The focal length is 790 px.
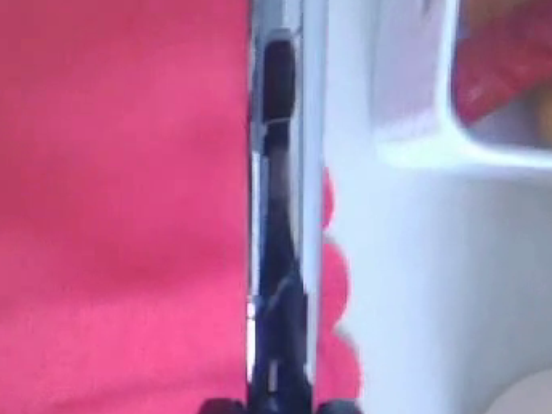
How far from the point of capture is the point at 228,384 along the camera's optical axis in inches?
11.56

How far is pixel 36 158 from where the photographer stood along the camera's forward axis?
28.3 cm

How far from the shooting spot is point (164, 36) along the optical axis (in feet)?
0.96

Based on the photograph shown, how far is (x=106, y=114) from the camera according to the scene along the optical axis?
28.8 cm

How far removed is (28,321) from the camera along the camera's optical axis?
0.28 metres

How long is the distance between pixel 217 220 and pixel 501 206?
0.384 ft

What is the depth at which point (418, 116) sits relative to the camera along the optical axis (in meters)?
0.25

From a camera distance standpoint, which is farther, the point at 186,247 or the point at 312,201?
the point at 186,247

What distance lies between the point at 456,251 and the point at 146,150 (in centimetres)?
12.9

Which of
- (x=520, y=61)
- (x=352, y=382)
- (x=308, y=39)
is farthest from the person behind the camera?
(x=352, y=382)

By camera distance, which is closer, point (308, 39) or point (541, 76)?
point (308, 39)

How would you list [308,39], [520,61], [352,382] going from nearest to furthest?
[308,39], [520,61], [352,382]

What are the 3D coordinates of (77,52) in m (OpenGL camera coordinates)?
(-0.071, 0.055, -0.286)

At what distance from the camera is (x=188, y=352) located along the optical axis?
0.955 ft

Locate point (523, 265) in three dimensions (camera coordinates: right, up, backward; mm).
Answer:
(101, -24, -324)

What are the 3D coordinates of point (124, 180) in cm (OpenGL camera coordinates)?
(-5.5, 1.0, -28.8)

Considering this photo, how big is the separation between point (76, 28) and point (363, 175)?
0.395 feet

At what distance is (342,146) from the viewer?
31.1 cm

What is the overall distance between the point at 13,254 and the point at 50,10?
0.287 ft

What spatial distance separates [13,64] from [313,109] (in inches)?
7.95

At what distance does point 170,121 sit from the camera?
292mm

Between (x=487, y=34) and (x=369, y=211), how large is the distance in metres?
0.08
